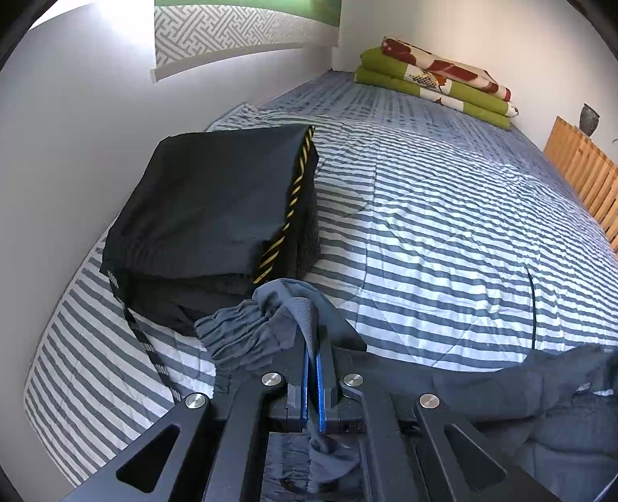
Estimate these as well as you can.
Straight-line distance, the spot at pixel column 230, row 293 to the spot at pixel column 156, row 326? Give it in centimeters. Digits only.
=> 11.3
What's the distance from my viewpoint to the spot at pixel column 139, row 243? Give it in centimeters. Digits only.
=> 19.9
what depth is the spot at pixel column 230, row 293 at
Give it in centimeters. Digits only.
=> 18.3
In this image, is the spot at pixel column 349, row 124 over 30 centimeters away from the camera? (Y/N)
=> Y
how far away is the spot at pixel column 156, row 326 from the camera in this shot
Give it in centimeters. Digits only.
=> 21.5
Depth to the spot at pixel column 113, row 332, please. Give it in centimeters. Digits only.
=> 20.8
